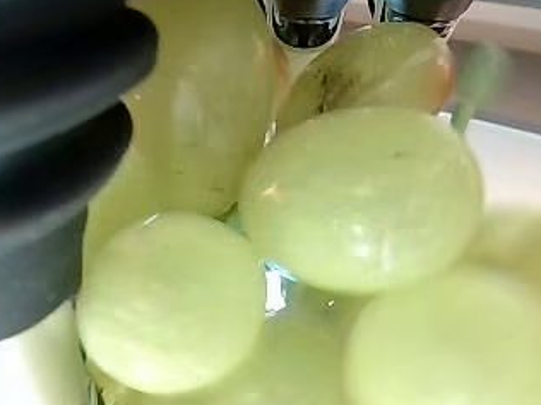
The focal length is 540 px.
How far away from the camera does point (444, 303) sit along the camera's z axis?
80 mm

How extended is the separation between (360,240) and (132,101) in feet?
0.143

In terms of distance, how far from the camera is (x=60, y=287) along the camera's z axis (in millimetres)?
68

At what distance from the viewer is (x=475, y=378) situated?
0.076 meters

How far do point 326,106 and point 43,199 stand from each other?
2.29 inches

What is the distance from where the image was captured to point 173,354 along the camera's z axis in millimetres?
78

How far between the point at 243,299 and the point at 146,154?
1.16 inches

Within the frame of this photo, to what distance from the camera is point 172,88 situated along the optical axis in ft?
0.297

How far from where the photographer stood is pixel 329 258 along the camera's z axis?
0.267ft

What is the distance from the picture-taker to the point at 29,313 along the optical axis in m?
0.064

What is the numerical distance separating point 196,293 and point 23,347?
0.085 feet

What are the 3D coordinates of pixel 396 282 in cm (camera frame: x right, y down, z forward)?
(1.9, 1.2, 8.0)

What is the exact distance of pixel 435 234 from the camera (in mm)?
82

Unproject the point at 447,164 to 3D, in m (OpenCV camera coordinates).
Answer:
(0.026, -0.005, 0.084)

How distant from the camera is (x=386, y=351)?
0.077m

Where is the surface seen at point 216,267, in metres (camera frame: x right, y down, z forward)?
(-0.009, 0.011, 0.086)

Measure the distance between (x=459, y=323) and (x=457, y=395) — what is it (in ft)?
0.034

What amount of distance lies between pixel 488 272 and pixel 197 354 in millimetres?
47
